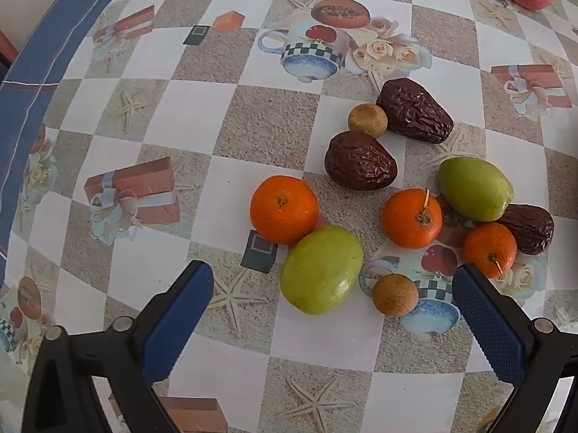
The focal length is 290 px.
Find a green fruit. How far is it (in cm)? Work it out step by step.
Position in the image: (321, 268)
Opposite edges: (292, 247), (350, 289)
Span in pixels = √((350 − 292)² + (289 − 247)²) = 72 px
Physical span ≈ 3.8 cm
Distance from the camera = focal length × physical span / span in pixels = 290 × 3.8 / 72 = 15.3 cm
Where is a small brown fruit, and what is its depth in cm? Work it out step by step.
Position in the image: (366, 118)
Opposite edges: (350, 113), (387, 124)
Span in pixels = √((387 − 350)² + (124 − 113)²) = 39 px
Physical span ≈ 2.5 cm
Distance from the camera = focal length × physical span / span in pixels = 290 × 2.5 / 39 = 18.6 cm
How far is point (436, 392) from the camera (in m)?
0.146
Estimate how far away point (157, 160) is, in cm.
18.9
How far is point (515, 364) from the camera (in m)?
0.055
